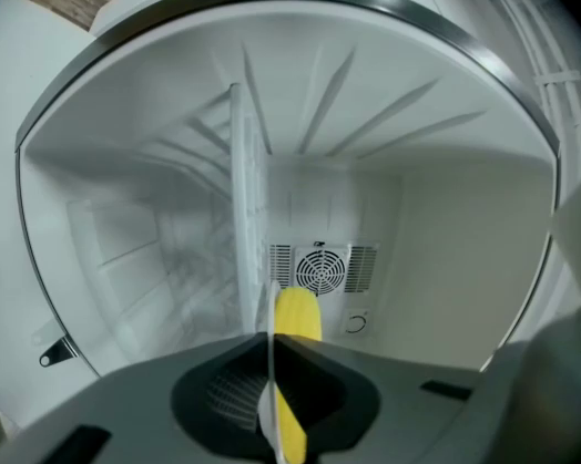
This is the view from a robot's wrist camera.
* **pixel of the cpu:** not found
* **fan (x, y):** (319, 268)
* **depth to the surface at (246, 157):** 8.2 cm
